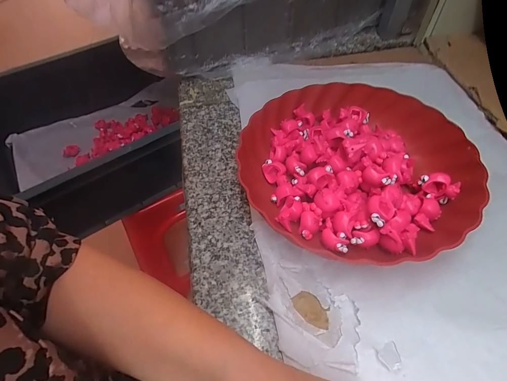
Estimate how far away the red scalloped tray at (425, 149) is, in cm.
33.9
